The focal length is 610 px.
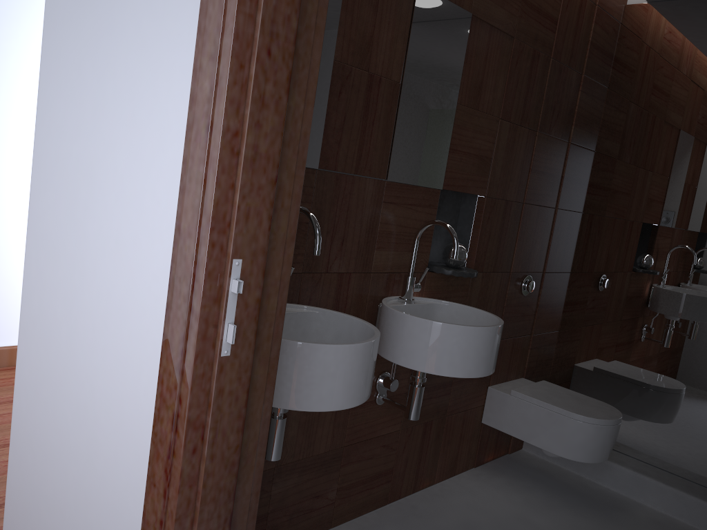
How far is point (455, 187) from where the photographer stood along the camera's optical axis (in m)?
2.35

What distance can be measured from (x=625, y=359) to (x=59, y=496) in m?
2.63

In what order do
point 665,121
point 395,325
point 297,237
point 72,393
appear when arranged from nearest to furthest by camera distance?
point 72,393
point 297,237
point 395,325
point 665,121

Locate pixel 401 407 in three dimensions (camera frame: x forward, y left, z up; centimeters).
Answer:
(219, -17, -51)

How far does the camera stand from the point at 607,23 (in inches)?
116

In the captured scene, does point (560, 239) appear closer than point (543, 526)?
No

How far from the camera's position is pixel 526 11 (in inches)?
96.5

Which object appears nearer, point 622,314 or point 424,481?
point 424,481

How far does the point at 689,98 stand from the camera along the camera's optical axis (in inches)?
112

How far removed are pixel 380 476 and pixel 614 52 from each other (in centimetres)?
234

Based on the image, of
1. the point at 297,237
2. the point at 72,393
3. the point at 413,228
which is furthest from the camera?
the point at 413,228

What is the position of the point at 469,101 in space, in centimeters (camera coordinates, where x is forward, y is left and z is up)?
(230, -44, 62)

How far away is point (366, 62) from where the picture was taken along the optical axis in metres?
1.88

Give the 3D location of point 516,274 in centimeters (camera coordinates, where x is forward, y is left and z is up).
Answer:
(282, -75, -4)

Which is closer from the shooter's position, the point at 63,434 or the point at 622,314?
the point at 63,434

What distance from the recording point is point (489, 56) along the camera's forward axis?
2341mm

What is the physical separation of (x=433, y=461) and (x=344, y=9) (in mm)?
1843

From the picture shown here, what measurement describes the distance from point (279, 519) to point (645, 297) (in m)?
2.03

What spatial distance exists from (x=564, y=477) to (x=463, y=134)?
1.76 meters

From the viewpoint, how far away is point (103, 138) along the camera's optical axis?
1.13m

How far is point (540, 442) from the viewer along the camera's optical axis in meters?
2.67

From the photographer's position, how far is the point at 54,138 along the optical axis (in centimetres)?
129

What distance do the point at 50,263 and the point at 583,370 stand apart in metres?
2.68
